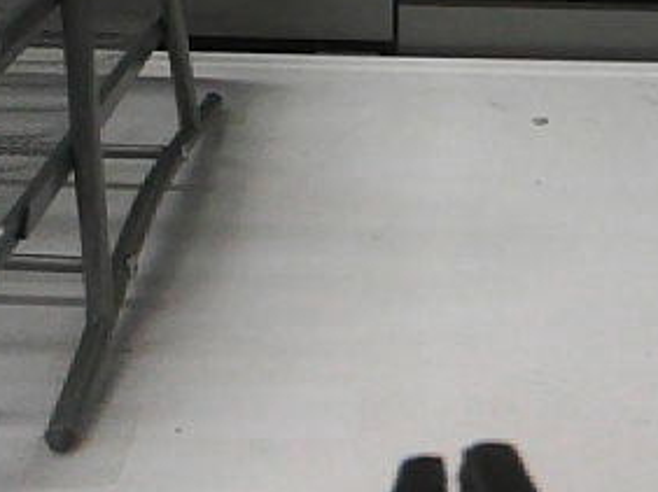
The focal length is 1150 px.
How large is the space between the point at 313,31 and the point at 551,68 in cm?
14.3

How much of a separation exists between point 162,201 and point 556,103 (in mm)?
226

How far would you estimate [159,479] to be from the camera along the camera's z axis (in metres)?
0.377

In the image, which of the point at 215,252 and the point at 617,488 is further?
the point at 215,252

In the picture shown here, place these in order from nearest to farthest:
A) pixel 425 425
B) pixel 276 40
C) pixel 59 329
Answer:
pixel 425 425 < pixel 59 329 < pixel 276 40

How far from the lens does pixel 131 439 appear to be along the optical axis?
39.4 cm

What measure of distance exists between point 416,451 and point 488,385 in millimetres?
43

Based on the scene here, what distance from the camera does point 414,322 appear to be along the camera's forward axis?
1.470 ft

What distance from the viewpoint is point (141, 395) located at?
41.5cm

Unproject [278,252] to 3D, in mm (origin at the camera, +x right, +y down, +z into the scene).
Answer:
(-21, 3, 496)

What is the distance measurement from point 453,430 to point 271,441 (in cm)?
6.1

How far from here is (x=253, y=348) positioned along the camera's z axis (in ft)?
1.431

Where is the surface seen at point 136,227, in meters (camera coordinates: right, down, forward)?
(-0.077, -0.008, 0.473)

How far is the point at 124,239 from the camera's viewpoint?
0.463 metres

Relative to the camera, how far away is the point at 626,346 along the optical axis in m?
0.429

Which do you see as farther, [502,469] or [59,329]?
[59,329]

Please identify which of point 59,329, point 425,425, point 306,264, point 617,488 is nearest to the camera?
point 617,488

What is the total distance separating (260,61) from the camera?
26.89 inches

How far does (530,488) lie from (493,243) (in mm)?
400

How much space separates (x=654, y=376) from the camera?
412 millimetres

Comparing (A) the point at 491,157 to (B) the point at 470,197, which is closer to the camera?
(B) the point at 470,197

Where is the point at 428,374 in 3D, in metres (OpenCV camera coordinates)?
(0.036, 0.047, 0.418)

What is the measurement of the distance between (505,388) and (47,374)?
0.540 feet
